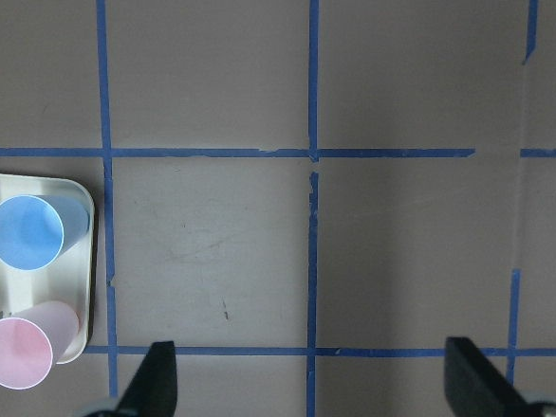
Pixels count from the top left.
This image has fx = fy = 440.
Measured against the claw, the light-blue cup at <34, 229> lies left.
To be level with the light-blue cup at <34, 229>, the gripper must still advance 33.3 centimetres.
